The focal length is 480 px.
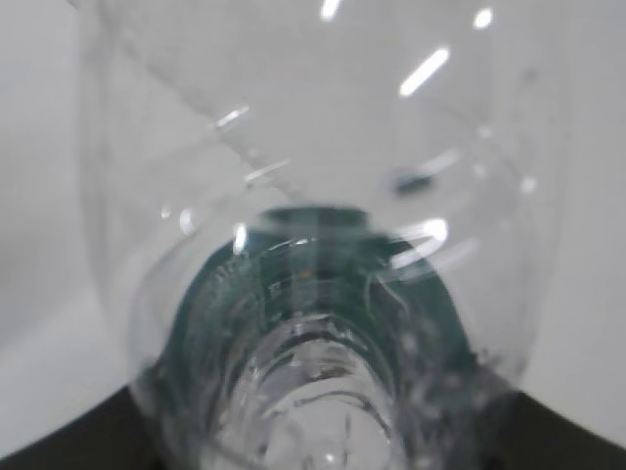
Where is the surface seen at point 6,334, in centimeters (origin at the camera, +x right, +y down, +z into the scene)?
(-19.3, 7.3, 30.2)

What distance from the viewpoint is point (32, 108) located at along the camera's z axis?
0.404 metres

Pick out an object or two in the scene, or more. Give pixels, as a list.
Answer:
- clear ribbed bottle (313, 372)

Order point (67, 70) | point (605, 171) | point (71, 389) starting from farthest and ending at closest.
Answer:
point (67, 70)
point (605, 171)
point (71, 389)

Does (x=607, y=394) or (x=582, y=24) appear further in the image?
(x=607, y=394)

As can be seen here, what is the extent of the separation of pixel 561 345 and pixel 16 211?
19.21 inches

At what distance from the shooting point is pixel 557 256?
0.425 m

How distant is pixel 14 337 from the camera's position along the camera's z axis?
30.3 cm

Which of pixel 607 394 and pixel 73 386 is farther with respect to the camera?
pixel 607 394

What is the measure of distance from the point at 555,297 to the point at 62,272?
416mm

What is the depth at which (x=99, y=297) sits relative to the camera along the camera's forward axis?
34.2 centimetres

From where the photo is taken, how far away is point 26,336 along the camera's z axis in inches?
12.08

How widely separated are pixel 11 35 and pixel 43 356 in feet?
0.981

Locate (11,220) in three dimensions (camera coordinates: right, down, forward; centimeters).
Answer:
(-21.5, 0.2, 34.3)

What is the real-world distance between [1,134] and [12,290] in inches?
5.28

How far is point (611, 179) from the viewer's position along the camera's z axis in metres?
0.371

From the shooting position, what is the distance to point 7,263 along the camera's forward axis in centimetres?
32.6

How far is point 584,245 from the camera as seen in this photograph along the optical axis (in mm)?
409
